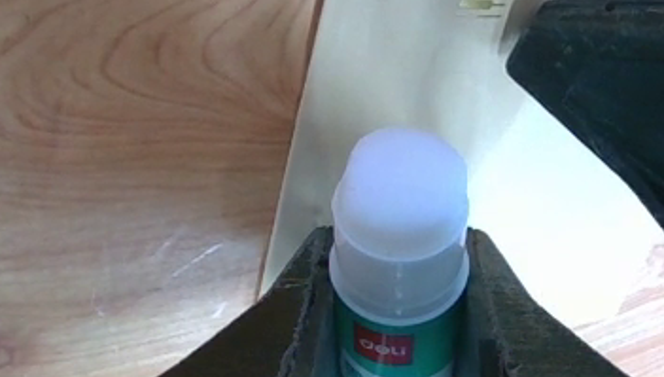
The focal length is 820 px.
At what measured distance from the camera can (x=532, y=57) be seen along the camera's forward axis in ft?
0.429

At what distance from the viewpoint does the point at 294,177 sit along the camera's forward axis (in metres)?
0.140

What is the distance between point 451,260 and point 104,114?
5.2cm

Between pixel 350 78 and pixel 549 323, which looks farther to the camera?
pixel 350 78

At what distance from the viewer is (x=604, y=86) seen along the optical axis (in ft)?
0.402

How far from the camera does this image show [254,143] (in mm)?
131

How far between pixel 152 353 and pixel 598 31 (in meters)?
0.096

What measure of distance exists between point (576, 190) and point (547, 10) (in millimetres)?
59

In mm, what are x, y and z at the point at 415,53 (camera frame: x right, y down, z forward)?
(14, -22, 133)

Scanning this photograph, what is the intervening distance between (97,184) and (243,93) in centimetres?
2.5

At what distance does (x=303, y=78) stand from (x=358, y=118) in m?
0.014

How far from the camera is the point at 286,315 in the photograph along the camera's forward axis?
10.2cm

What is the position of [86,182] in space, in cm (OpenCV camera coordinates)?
(-3.6, -0.1, 12.3)

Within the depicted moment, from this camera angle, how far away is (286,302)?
0.107 metres

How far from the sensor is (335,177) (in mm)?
144

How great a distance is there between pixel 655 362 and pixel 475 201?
0.133 m

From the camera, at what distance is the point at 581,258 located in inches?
7.78

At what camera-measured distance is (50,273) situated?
131mm

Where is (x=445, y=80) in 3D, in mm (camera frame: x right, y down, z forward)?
(20, -19, 140)
